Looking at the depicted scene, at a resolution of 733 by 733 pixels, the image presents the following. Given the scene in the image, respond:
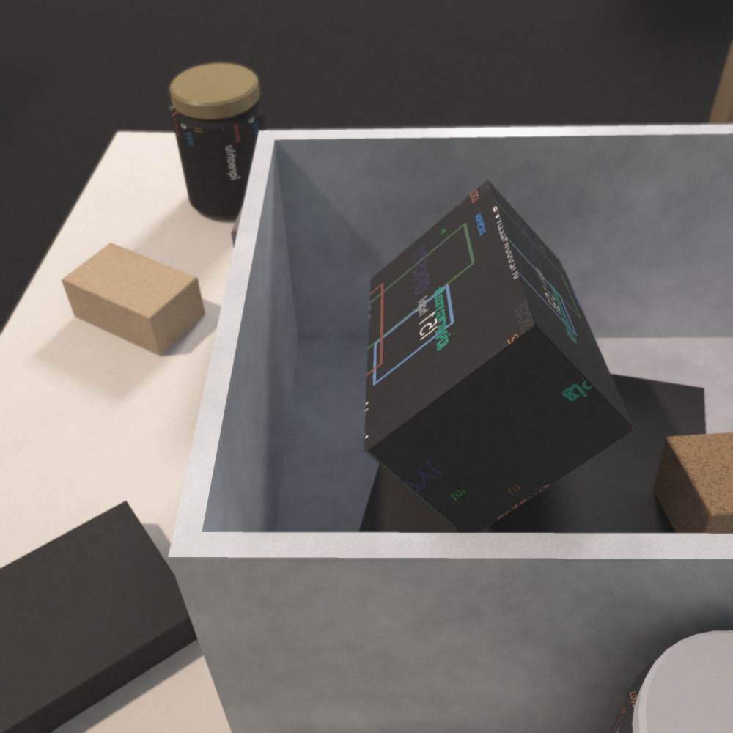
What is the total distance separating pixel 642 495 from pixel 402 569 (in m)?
0.178

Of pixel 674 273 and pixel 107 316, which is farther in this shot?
pixel 107 316

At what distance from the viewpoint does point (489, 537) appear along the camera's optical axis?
30.6cm

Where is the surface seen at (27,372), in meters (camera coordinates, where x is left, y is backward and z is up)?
(0.248, -0.613, -0.005)

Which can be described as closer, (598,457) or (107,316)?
(598,457)

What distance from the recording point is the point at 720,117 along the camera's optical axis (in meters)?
2.010

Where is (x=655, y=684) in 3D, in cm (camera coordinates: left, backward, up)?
(-10.3, -29.9, -11.4)

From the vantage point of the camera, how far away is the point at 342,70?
2569mm

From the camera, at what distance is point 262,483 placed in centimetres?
45.3

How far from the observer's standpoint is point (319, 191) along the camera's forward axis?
0.532 m

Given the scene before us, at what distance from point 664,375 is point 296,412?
259 mm

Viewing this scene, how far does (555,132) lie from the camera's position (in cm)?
50.4

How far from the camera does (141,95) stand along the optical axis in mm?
2491

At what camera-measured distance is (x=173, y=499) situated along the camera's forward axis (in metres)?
0.530

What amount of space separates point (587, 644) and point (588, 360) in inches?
4.62

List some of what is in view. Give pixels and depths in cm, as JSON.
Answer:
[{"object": "box", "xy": [483, 367], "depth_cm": 32.0}]

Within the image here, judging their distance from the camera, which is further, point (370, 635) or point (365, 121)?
point (365, 121)

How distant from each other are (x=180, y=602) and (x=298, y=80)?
2.304 meters
